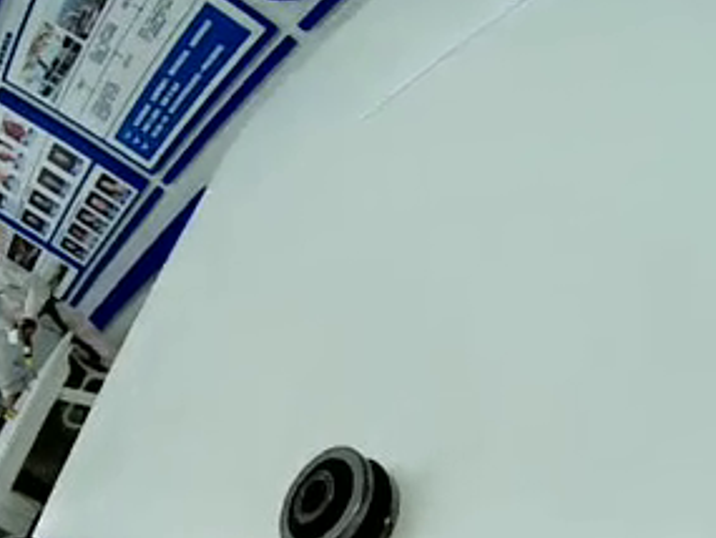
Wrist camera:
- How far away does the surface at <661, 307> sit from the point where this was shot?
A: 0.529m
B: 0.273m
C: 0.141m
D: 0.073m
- C
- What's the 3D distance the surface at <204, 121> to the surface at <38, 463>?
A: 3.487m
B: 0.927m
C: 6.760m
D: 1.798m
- D
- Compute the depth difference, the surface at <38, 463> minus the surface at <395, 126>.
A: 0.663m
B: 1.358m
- B
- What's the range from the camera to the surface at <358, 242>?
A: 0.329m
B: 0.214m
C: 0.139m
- A
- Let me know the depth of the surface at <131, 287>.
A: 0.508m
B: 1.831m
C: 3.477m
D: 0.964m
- C
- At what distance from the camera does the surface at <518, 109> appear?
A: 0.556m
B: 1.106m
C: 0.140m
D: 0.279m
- D
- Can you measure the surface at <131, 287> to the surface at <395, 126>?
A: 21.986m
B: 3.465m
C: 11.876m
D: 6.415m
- B
